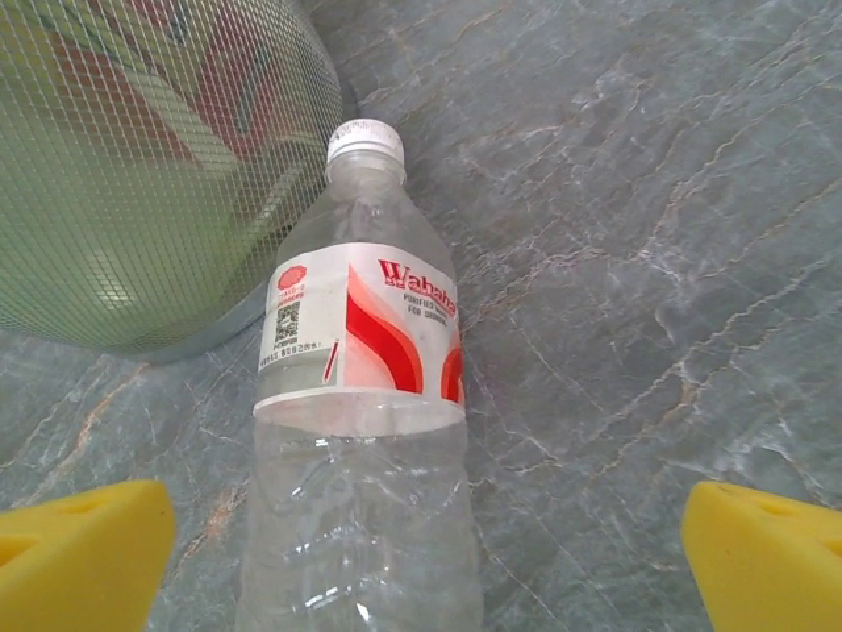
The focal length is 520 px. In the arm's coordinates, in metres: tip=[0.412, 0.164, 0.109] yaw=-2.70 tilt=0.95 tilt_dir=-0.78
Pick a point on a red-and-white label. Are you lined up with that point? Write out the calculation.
Red-and-white label: at (361, 316)
Going straight down, the gripper lands at: (547, 518)
Offset right in the picture ≈ -0.035 m
Offset up in the picture ≈ 0.054 m
Picture right, in the arm's axes = (cos(yaw), sin(yaw)) = (cos(-2.70), sin(-2.70)) = (-0.904, -0.427)
Picture up, in the arm's axes = (-sin(yaw), cos(yaw)) = (0.427, -0.904)
Move = offset right × picture right + offset up × picture up = -0.035 × (-0.904, -0.427) + 0.054 × (0.427, -0.904) = (0.055, -0.034) m
Target = tip + move = (0.412, 0.164) + (0.055, -0.034) = (0.467, 0.130) m
Distance to move = √(0.055² + (-0.034)²) = 0.065 m
Lined up (within 0.02 m)? 0.065 ≥ 0.02, so no
